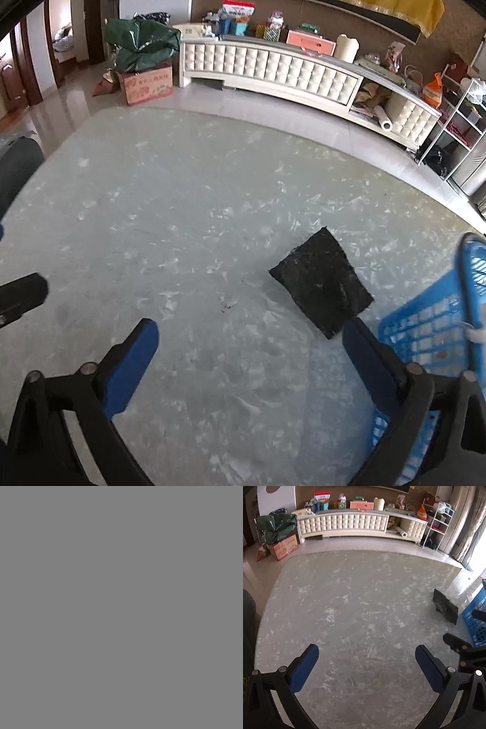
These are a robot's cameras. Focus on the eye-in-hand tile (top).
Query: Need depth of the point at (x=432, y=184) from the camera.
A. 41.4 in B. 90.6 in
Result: A. 41.4 in
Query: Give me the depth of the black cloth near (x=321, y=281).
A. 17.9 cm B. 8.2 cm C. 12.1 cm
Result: A. 17.9 cm
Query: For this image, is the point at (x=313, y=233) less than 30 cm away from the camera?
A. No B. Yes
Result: B. Yes
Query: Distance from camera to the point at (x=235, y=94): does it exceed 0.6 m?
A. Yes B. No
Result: A. Yes
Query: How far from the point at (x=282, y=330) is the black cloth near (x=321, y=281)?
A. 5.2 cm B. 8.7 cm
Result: A. 5.2 cm
